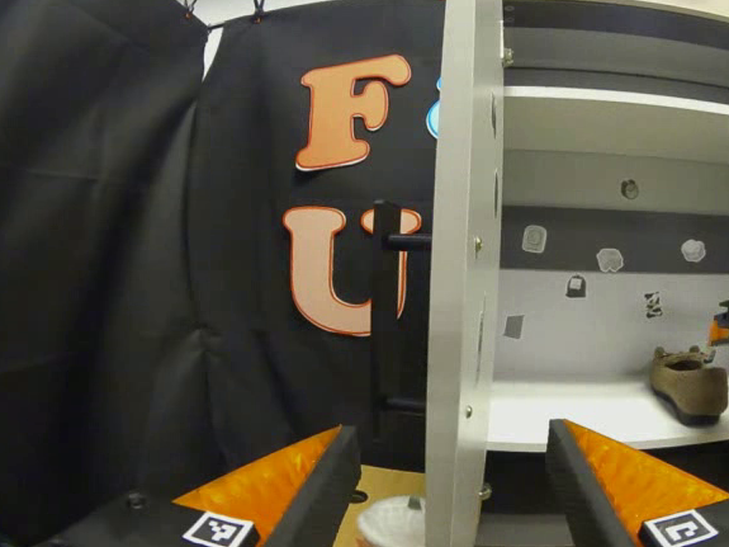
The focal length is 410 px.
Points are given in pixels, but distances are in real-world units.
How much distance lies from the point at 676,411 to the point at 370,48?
3.555 feet

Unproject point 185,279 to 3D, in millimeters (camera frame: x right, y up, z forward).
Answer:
(-458, -25, 964)

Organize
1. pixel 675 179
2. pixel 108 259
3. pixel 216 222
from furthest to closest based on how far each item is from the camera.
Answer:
1. pixel 216 222
2. pixel 108 259
3. pixel 675 179

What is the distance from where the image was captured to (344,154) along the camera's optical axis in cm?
92.5

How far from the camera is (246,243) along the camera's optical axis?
1.007 meters

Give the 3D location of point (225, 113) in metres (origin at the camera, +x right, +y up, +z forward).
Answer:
(-0.410, 0.485, 1.006)

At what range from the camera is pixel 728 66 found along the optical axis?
372 millimetres

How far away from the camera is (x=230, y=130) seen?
3.291 feet

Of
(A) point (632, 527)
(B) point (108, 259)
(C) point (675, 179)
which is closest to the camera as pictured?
(A) point (632, 527)

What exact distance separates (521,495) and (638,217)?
54.6cm

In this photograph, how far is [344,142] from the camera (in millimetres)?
923

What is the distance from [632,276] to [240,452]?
3.565 ft

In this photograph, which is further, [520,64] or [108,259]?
[108,259]

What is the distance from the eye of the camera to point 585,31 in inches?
16.92

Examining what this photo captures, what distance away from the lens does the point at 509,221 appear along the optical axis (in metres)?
0.604

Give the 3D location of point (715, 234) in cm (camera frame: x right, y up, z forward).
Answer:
(59.4, 6.7, 50.0)

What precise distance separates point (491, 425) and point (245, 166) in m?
0.895

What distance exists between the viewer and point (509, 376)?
0.611 metres

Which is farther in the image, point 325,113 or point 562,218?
point 325,113

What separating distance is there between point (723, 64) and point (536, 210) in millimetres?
453

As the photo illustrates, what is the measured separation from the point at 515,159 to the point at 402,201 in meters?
0.335

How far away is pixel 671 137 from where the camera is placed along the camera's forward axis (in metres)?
0.414

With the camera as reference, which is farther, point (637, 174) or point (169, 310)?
point (169, 310)
